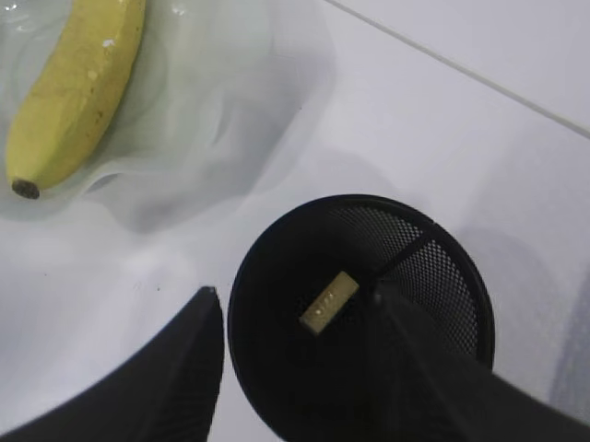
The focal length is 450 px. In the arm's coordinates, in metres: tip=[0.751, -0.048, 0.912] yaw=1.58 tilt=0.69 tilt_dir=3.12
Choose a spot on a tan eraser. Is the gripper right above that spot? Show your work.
Tan eraser: at (329, 302)
Going straight down, the gripper lands at: (283, 310)
Gap right in the image ≈ 0.022 m
Gap up in the image ≈ 0.004 m
Image right, in the arm's axes = (cos(yaw), sin(yaw)) = (cos(1.58), sin(1.58)) = (-0.009, 1.000)
Image up, in the arm's axes = (-sin(yaw), cos(yaw)) = (-1.000, -0.009)
Move = gap right × image right + gap up × image up = 0.022 × (-0.009, 1.000) + 0.004 × (-1.000, -0.009) = (-0.004, 0.022) m
Goal = tip + move = (0.751, -0.048) + (-0.004, 0.022) = (0.747, -0.026) m
Length of the move = √((-0.004)² + 0.022²) = 0.022 m
Lined up (within 0.02 m)? 0.022 ≥ 0.02, so no
